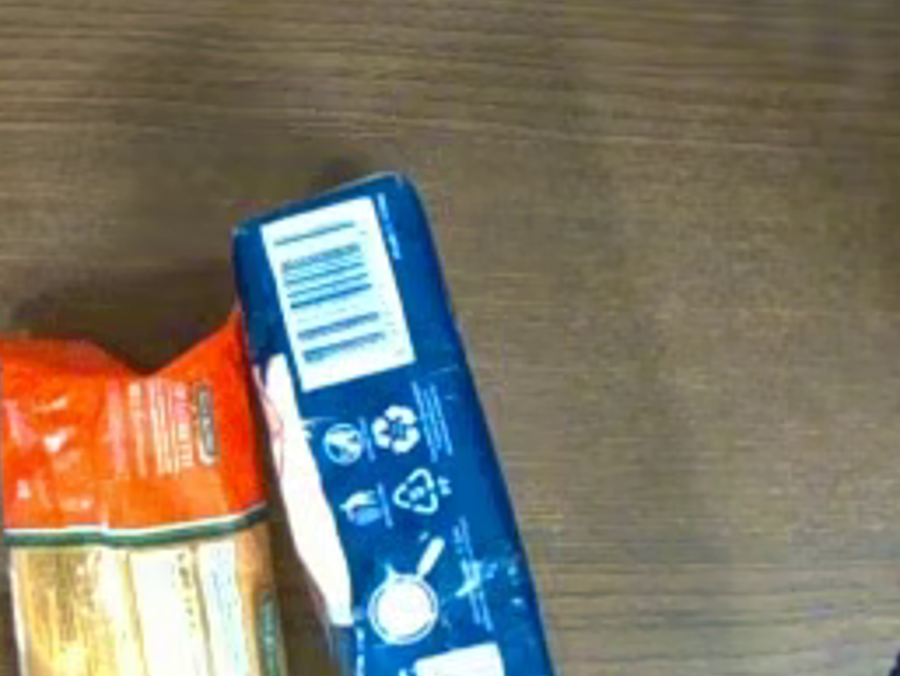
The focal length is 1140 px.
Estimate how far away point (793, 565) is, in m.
0.364
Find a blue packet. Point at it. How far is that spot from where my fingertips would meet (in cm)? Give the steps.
Where the fingertips would meet: at (331, 675), depth ~ 9.5 cm
Blue packet: at (390, 474), depth ~ 29.7 cm
Forward = object depth - fingertip depth = 29.7 - 9.5 = 20.2 cm
Right of the fingertips ~ 1.3 cm
Down from the fingertips ~ 1.9 cm
Distance = sqrt(forward**2 + right**2 + down**2) = sqrt(20.2**2 + 1.3**2 + 1.9**2) = 20.3 cm
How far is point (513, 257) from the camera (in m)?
0.376
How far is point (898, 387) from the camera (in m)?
0.367
